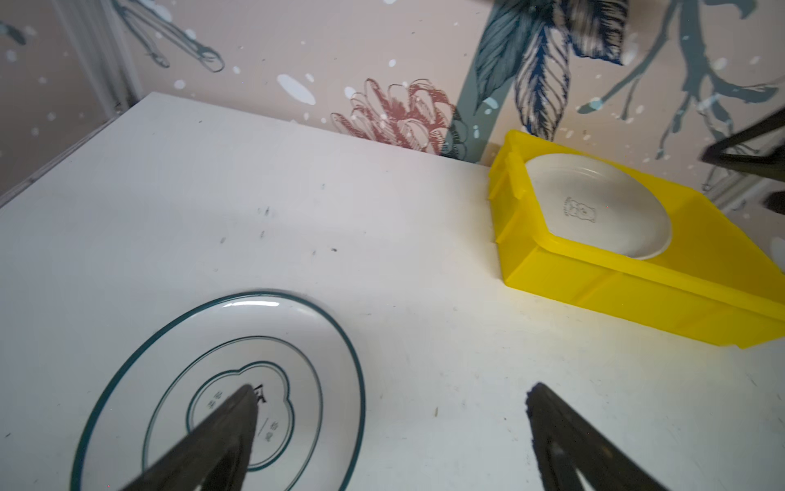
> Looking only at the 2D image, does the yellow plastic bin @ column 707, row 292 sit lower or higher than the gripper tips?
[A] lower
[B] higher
[B] higher
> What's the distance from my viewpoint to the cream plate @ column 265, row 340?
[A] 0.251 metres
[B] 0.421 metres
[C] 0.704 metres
[A] 0.251 metres
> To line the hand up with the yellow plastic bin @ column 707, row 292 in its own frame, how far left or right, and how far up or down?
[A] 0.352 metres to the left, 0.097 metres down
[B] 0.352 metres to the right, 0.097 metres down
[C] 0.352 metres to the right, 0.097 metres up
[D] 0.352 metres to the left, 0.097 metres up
[B] 0.352 metres to the right, 0.097 metres down
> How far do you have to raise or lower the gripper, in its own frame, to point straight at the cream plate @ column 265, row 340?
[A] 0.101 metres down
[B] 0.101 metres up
[A] 0.101 metres down
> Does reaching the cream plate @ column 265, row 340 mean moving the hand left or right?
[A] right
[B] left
[B] left
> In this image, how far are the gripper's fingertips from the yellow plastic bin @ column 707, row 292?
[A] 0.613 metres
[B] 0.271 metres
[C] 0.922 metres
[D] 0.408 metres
[D] 0.408 metres
